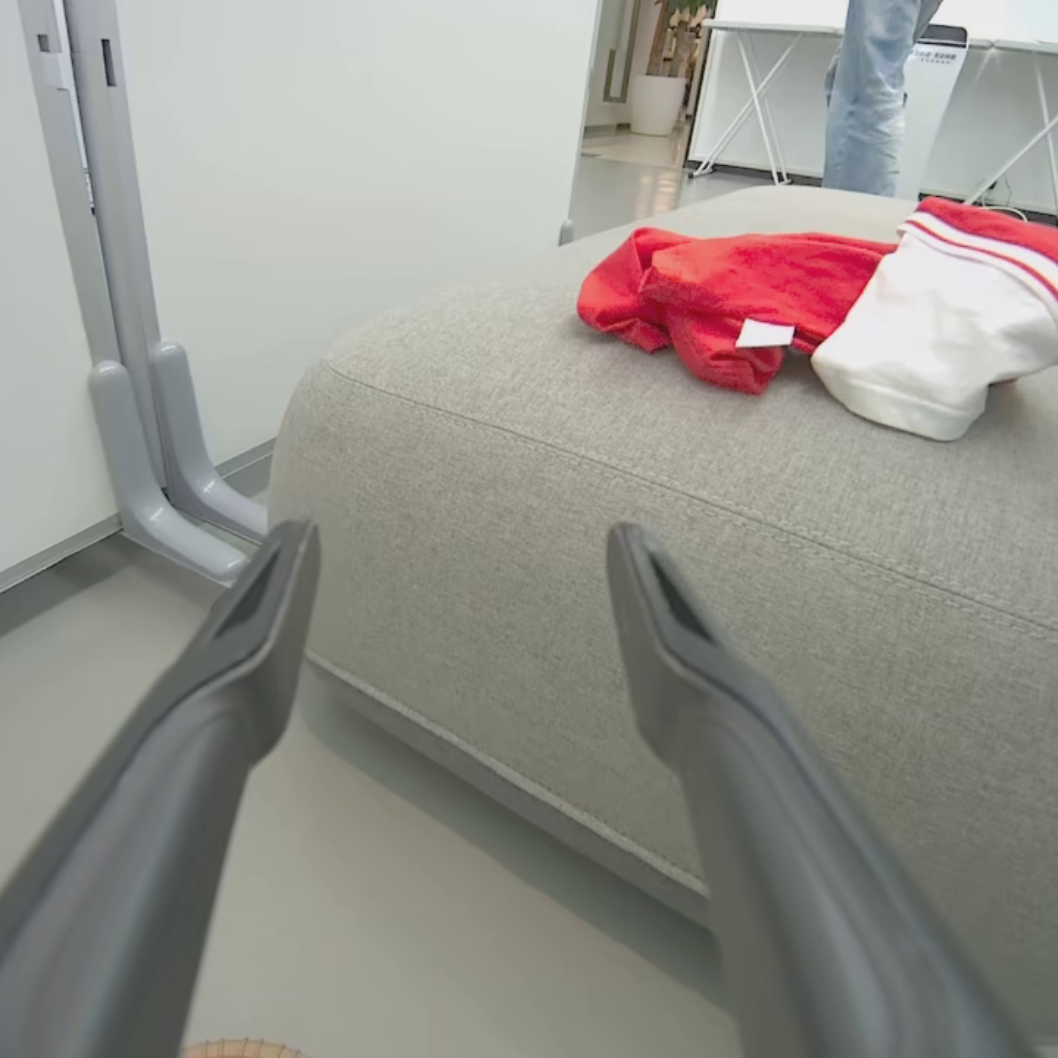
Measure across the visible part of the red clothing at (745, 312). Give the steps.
True span ≈ 14.0 cm
Opposite edges: (578, 307), (844, 315)
Apparent span = sqrt((844 - 578)^2 + (315 - 307)^2) = 266 px
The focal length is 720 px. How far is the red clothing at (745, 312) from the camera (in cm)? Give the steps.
Depth = focal length * true span / apparent span = 720 * 14.0 / 266 = 37.9 cm
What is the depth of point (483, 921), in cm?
48.6
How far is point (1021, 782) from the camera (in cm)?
28.1
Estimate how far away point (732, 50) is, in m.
3.17
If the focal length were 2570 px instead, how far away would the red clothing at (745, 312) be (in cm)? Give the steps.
Depth = focal length * true span / apparent span = 2570 * 14.0 / 266 = 135.3 cm
